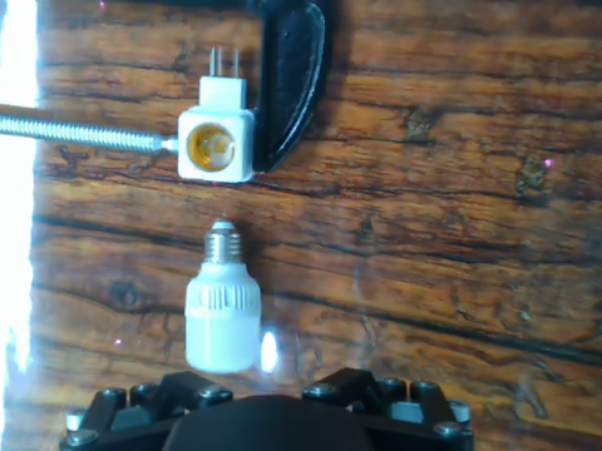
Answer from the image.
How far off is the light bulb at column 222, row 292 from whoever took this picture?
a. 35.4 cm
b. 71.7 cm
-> a
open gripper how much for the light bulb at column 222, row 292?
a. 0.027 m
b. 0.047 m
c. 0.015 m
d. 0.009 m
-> b
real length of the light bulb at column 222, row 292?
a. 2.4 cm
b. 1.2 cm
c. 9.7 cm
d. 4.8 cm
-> c
